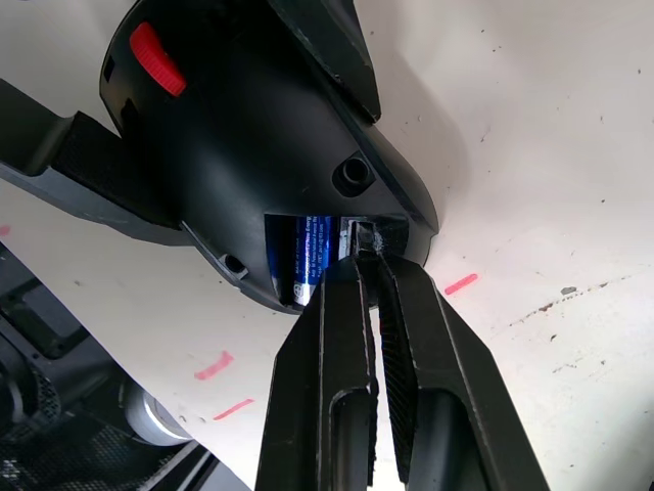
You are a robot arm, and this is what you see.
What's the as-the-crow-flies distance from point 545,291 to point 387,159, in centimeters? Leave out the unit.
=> 7.9
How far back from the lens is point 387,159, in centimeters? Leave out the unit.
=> 9.5
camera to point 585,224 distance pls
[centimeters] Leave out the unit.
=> 12.3
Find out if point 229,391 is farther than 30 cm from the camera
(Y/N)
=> N.
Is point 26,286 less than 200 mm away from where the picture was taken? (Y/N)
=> N.
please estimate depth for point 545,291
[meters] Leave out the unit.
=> 0.133
